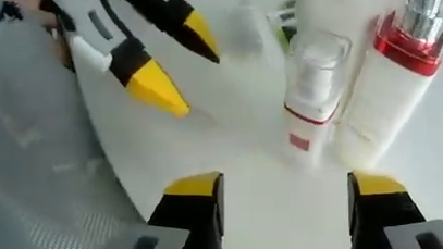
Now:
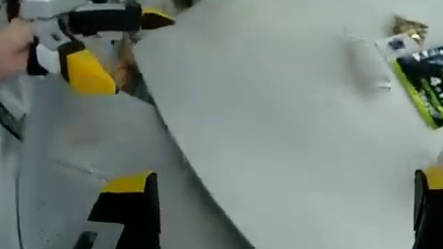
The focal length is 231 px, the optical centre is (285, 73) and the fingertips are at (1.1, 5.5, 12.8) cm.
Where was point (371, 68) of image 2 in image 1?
[248, 28]
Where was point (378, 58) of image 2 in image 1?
[259, 23]
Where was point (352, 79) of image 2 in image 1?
[232, 42]
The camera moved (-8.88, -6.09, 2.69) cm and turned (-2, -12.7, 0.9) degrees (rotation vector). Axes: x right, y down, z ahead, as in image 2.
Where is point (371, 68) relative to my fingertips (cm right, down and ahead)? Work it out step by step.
In image 1: (248, 28)
Lens distortion: too large to triangulate
Depth by eye ≈ 28.4 cm
Right of the camera ≈ 11.1 cm
Down from the camera ≈ -0.7 cm
Offset = (right, down, depth) − fingertips = (11.1, -0.7, 28.4) − (1.1, 5.5, 12.8) = (10.0, -6.2, 15.6) cm
Would closing now pinch that exact spot? no
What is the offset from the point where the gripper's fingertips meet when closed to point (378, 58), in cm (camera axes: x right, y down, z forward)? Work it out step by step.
In image 1: (259, 23)
Lens distortion: too large to triangulate
Depth by eye ≈ 31.3 cm
Right of the camera ≈ 13.3 cm
Down from the camera ≈ -2.3 cm
Offset = (right, down, depth) − fingertips = (13.3, -2.3, 31.3) − (1.1, 5.5, 12.8) = (12.2, -7.8, 18.5) cm
Would closing now pinch that exact spot? no
